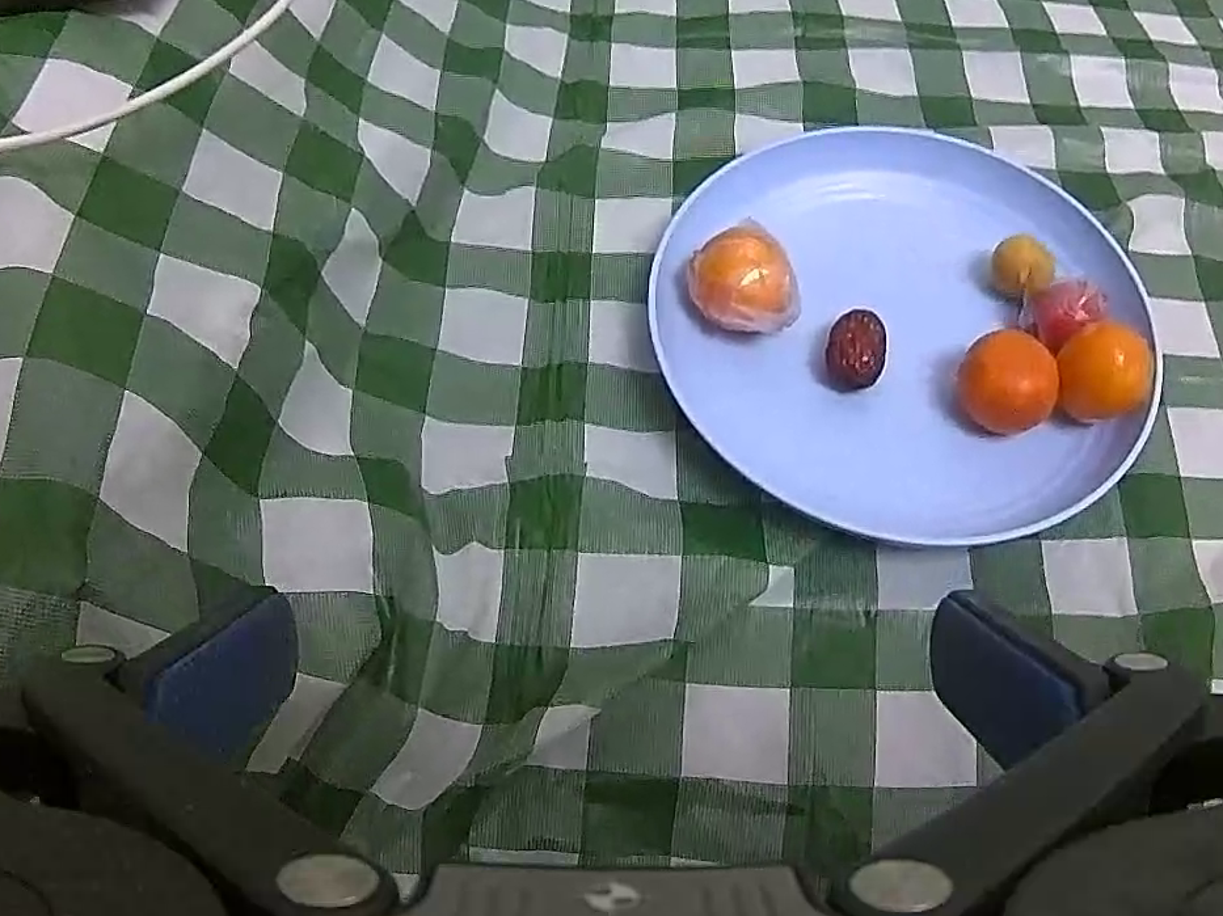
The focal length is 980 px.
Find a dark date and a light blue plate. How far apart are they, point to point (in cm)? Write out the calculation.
Dark date: at (856, 349), depth ≈ 34.2 cm
Light blue plate: at (859, 484), depth ≈ 32.6 cm
Gap in the image plane ≈ 4.6 cm
Depth gap = 34.2 - 32.6 = 1.6 cm
Total distance = √(gap in the image plane² + depth gap²) = √(4.6² + 1.6²) = 4.9 cm
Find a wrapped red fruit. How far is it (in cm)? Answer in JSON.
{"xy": [1070, 309], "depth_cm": 34.1}
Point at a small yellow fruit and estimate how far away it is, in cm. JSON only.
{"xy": [1020, 264], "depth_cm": 35.8}
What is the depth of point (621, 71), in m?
0.465
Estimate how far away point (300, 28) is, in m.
0.353
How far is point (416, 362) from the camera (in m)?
0.345
